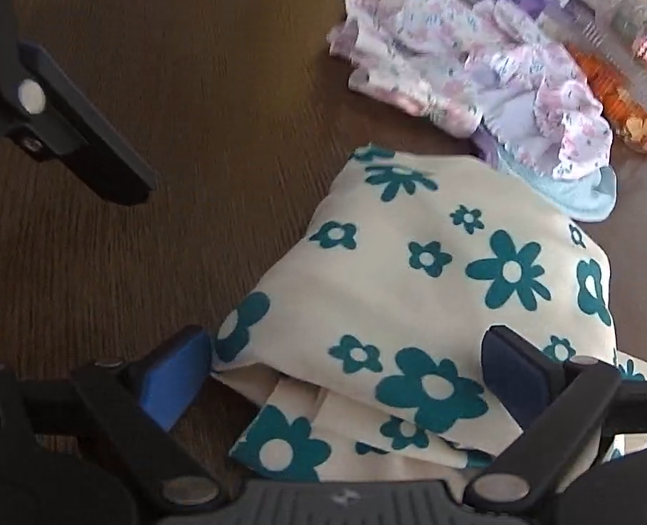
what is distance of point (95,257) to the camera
It's 17.3 centimeters away.

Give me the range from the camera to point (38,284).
15.6 centimeters or so.

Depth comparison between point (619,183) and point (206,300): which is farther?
Point (619,183) is farther.

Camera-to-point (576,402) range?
8.0 centimeters from the camera.

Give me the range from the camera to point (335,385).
Its depth is about 14.3 centimeters.

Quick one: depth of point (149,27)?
27.0 centimeters or so.

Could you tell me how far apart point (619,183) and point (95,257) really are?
approx 49.6 centimeters

